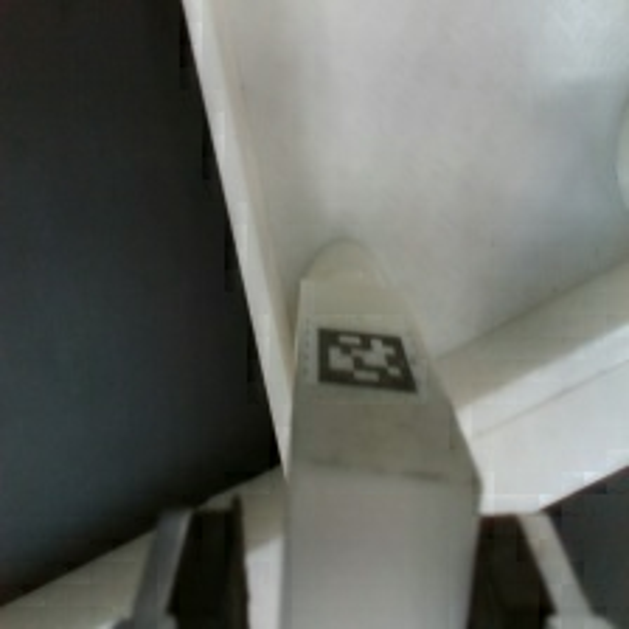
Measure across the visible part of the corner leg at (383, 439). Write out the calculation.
Physical span ~ 3.0 cm
Edges: (294, 437), (465, 441)
Apparent span = sqrt((465 - 294)**2 + (441 - 437)**2) = 171 px
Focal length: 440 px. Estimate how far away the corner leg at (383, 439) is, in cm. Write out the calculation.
Depth = focal length * physical span / apparent span = 440 * 3.0 / 171 = 7.7 cm
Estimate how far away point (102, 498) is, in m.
0.173
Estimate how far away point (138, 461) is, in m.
0.171
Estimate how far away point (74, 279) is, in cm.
15.9
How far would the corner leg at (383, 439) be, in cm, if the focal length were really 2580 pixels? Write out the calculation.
Depth = focal length * physical span / apparent span = 2580 * 3.0 / 171 = 45.3 cm
